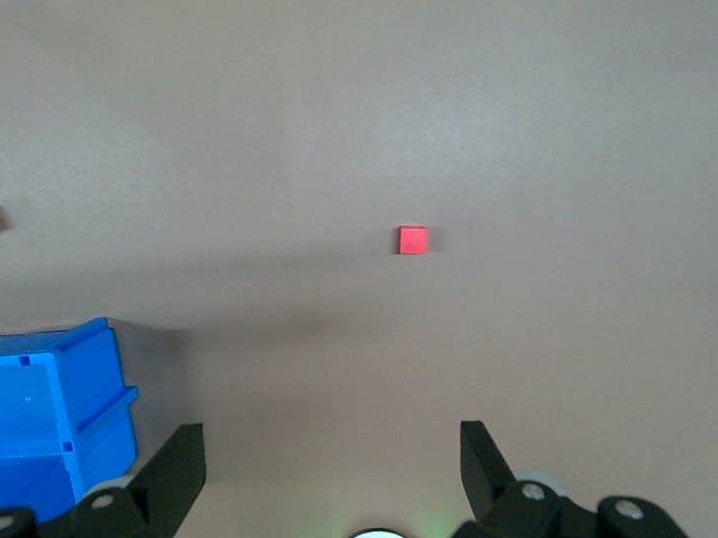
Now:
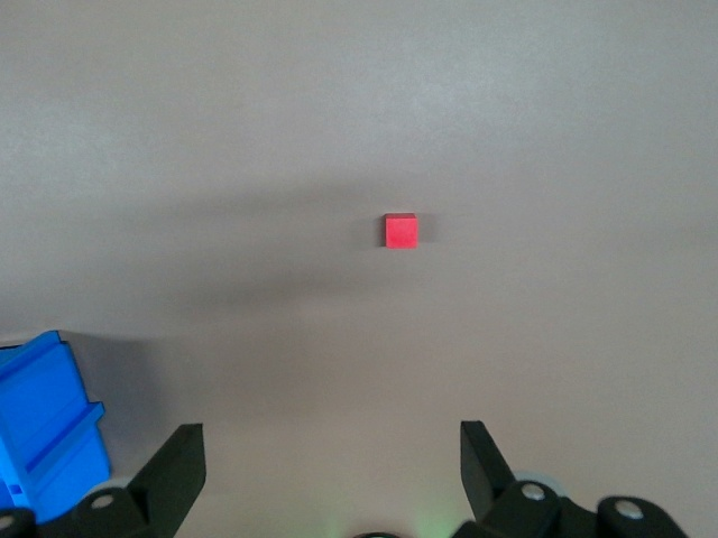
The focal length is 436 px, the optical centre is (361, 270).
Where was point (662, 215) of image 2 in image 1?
[635, 237]
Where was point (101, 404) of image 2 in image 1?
[135, 388]
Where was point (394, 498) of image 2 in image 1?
[396, 494]
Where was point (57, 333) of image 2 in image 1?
[106, 320]
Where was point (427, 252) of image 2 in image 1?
[435, 261]
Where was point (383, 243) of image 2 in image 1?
[397, 251]
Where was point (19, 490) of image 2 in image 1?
[70, 447]
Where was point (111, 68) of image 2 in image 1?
[181, 97]
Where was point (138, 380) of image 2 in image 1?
[171, 367]
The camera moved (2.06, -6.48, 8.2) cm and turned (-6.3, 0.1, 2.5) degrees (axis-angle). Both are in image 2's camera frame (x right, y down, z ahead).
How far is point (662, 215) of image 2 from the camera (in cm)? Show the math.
In image 1: (635, 237)
Lens distortion: small
Without the rotation = (635, 237) rotated by (6.3, -0.1, -2.5) degrees = (636, 176)
Shift in y = 176 - 215 = -39 px
Pixels from centre = 176 - 270 = -94 px
Depth = (focal length * move down - pixels from centre * move ahead) / shift = (436 * (-6.48) - (-94) * 8.2) / (-39) = (-2825.28 - (-770.8)) / (-39) = -2054.48 / (-39) = 52.7 cm
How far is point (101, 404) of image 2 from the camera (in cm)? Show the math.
In image 1: (135, 388)
Lens distortion: small
Without the rotation = (135, 388) rotated by (6.3, -0.1, -2.5) degrees = (144, 347)
Shift in y = 347 - 404 = -57 px
Pixels from centre = 347 - 270 = 77 px
Depth = (focal length * move down - pixels from centre * move ahead) / shift = (436 * (-6.48) - 77 * 8.2) / (-57) = (-2825.28 - 631.4) / (-57) = -3456.68 / (-57) = 60.6 cm
